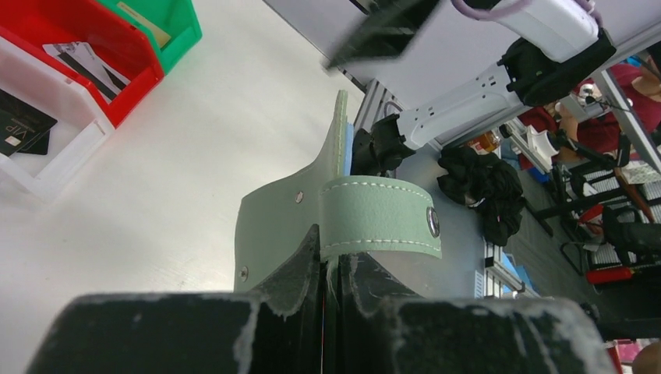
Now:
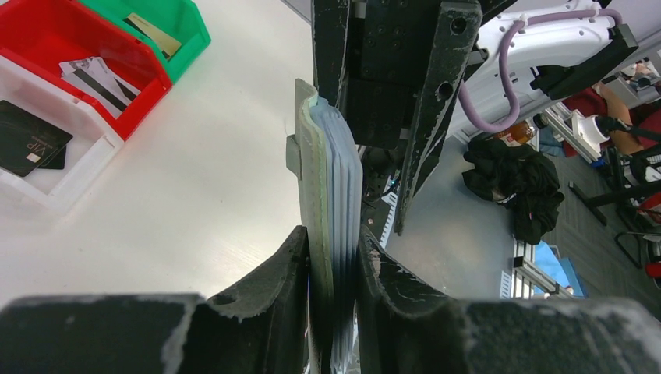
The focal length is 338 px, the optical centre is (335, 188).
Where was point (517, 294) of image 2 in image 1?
[489, 293]
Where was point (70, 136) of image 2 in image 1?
[54, 121]
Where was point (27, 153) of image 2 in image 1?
[6, 135]
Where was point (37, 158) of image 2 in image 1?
[18, 142]
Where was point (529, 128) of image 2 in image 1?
[495, 138]
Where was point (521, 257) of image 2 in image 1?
[491, 257]
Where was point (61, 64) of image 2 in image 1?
[44, 46]
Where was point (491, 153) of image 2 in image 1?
[462, 159]
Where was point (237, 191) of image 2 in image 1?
[228, 186]
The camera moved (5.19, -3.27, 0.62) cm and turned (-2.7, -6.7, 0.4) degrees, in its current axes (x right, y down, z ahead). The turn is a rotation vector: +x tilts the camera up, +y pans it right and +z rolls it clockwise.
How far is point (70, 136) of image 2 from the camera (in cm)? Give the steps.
Same point in image 1: (54, 121)
Lens distortion: small
Corrected for the turn = (54, 121) rotated by (2.7, 6.7, -0.4) degrees = (112, 112)
Shift in x = 112 - 70 = 42 px
Pixels from centre = 112 - 335 = -223 px
Depth = (focal length · move right - pixels from centre · move ahead) / shift = (338 · 5.19 - (-223) · 0.62) / 42 = (1754.22 - (-138.26)) / 42 = 1892.48 / 42 = 45.1 cm
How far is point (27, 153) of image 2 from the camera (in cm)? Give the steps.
Same point in image 1: (6, 135)
Lens distortion: small
Corrected for the turn = (6, 135) rotated by (2.7, 6.7, -0.4) degrees = (73, 126)
Shift in x = 73 - 27 = 46 px
Pixels from centre = 73 - 335 = -262 px
Depth = (focal length · move right - pixels from centre · move ahead) / shift = (338 · 5.19 - (-262) · 0.62) / 46 = (1754.22 - (-162.44)) / 46 = 1916.66 / 46 = 41.7 cm
